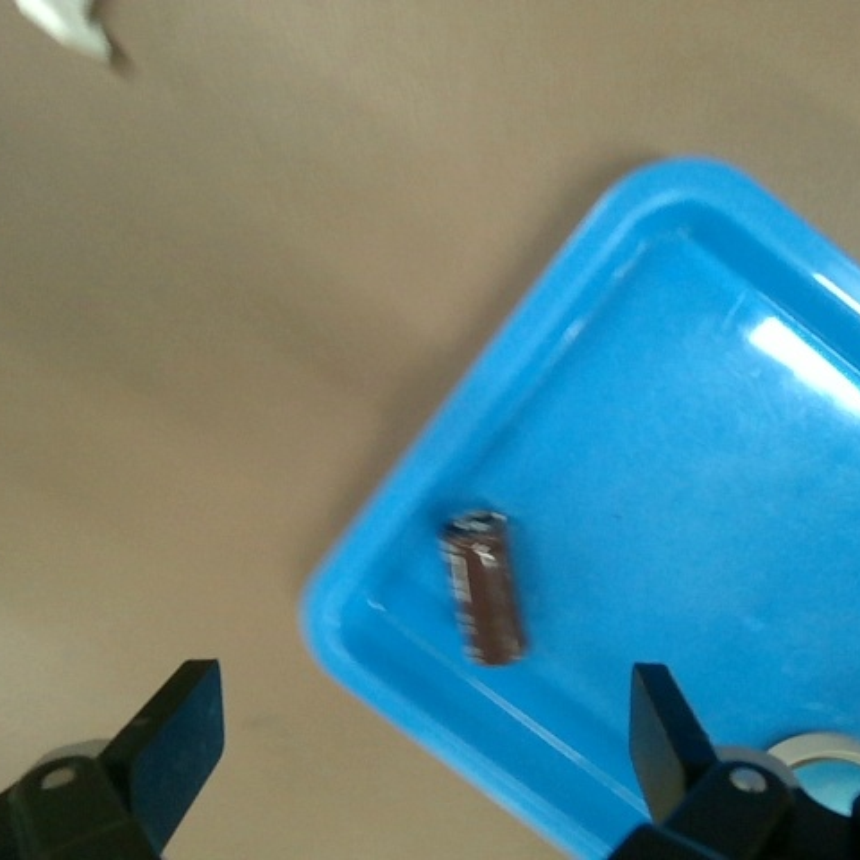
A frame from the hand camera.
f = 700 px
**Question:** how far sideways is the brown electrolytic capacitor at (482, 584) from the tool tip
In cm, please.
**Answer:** 1.5 centimeters right, roughly.

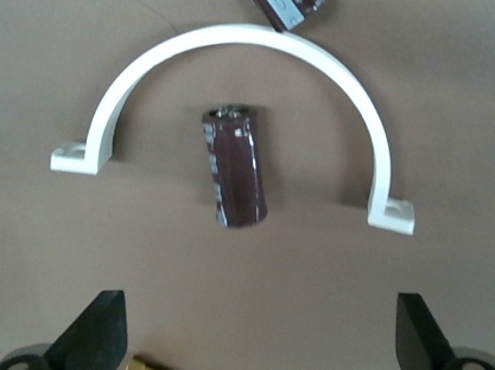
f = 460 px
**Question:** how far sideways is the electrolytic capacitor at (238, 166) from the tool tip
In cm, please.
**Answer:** 1.7 centimeters left, roughly.

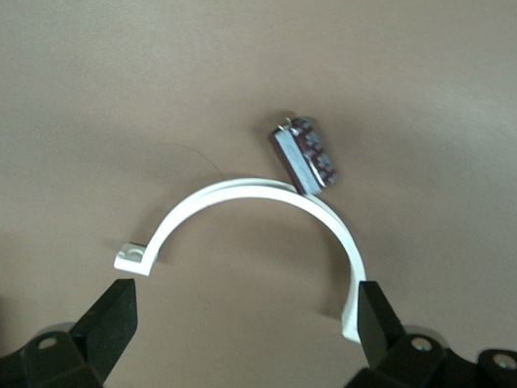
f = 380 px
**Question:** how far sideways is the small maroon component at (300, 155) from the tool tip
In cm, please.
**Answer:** 2.9 centimeters right, roughly.

